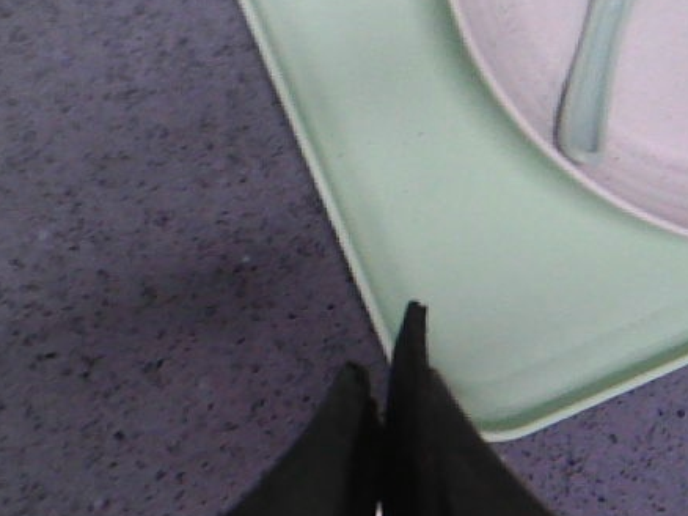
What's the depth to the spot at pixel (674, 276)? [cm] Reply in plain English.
Its depth is about 27.3 cm.
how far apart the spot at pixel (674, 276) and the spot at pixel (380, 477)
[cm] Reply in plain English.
19.8 cm
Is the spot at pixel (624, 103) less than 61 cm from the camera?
Yes.
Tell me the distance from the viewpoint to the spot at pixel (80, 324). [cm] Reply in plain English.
I'd say 25.6 cm.
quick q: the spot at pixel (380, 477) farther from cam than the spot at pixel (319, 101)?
No.
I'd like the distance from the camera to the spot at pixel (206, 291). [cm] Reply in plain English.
Looks like 26.0 cm.
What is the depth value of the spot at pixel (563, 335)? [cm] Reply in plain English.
Maybe 26.6 cm.
